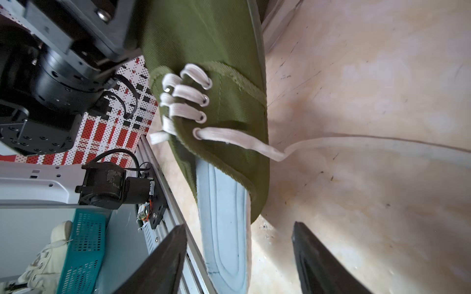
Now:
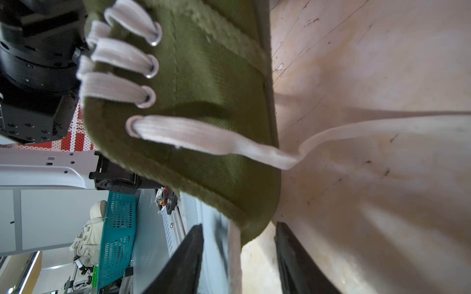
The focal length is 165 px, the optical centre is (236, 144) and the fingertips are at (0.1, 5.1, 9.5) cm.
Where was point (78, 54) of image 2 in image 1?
[111, 82]
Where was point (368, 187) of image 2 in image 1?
[322, 188]
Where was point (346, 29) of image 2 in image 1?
[308, 86]
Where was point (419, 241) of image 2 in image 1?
[348, 219]
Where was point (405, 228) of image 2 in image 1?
[342, 212]
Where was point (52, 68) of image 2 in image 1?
[85, 92]
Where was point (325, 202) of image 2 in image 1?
[297, 200]
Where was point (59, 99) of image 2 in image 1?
[74, 116]
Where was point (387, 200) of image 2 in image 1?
[332, 196]
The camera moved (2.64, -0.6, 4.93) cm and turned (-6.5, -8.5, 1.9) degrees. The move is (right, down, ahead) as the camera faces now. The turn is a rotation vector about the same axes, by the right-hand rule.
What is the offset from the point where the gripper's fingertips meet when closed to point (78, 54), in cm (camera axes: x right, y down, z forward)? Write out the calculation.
Same point in image 1: (111, 82)
Lens distortion: small
Corrected for the turn = (111, 82) rotated by (6.5, 8.5, -1.9) degrees = (139, 70)
Disparity in x = 139 - 78 = 61 px
Pixels from centre = 139 - 236 = -97 px
Depth = (focal length * move right - pixels from centre * move ahead) / disparity = (165 * 2.64 - (-97) * 4.93) / 61 = (435.6 - (-478.21)) / 61 = 913.81 / 61 = 15.0 cm
Right of the camera ≈ -14.4 cm
Down from the camera ≈ -7.7 cm
From the fingertips = (right, down, depth) - fingertips = (-14.4, -7.7, 15.0) - (0.1, 5.1, 9.5) = (-14.5, -12.8, 5.5) cm
Would the fingertips close on that exact spot? no
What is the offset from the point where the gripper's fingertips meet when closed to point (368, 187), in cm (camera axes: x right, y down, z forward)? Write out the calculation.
Same point in image 1: (322, 188)
Lens distortion: small
Corrected for the turn = (322, 188) rotated by (6.5, 8.5, -1.9) degrees = (355, 168)
Disparity in y = 168 - 187 = -19 px
Pixels from centre = 168 - 144 = 24 px
Depth = (focal length * move down - pixels from centre * move ahead) / disparity = (165 * (-0.6) - 24 * 4.93) / (-19) = (-99 - 118.32) / (-19) = -217.32 / (-19) = 11.4 cm
Right of the camera ≈ 9.1 cm
Down from the camera ≈ 2.8 cm
From the fingertips = (right, down, depth) - fingertips = (9.1, 2.8, 11.4) - (0.1, 5.1, 9.5) = (9.0, -2.3, 1.9) cm
Would the fingertips close on that exact spot? no
